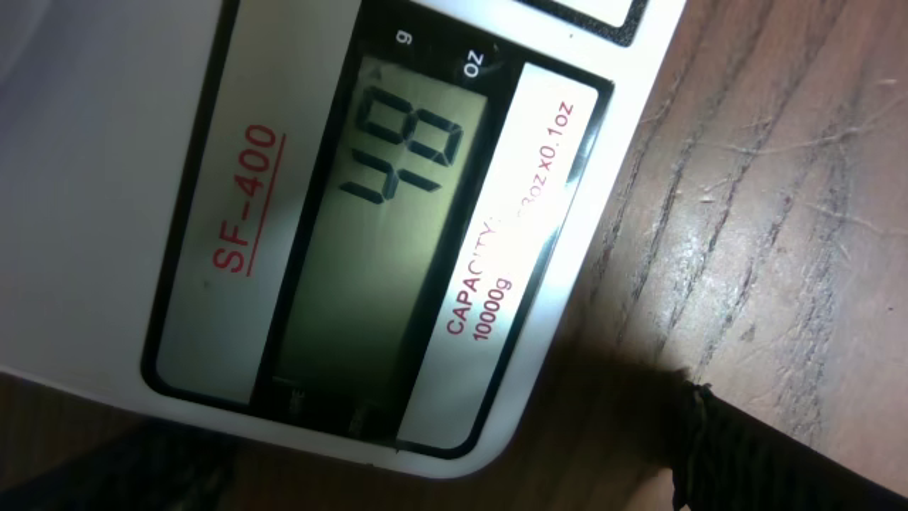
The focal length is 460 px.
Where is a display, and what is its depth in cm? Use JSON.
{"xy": [414, 115], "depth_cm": 7.0}
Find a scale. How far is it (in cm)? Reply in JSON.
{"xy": [309, 172], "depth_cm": 7.0}
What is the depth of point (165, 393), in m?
0.075
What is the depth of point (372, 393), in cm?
7.9
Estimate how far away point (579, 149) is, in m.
0.073
